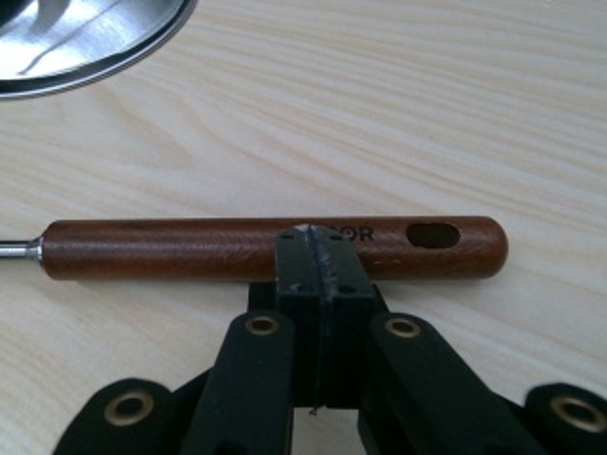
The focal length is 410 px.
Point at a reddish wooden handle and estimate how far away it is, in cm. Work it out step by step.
Location: (414, 247)
Opposite edges: (42, 251), (507, 247)
Span in pixels = sqrt((507 - 42)^2 + (251 - 247)^2) = 465 px
Physical span ≈ 12.8 cm
Depth = focal length * physical span / span in pixels = 410 * 12.8 / 465 = 11.3 cm
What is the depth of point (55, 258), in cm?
11.5
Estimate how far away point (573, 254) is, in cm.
12.3
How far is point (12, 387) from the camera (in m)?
0.109
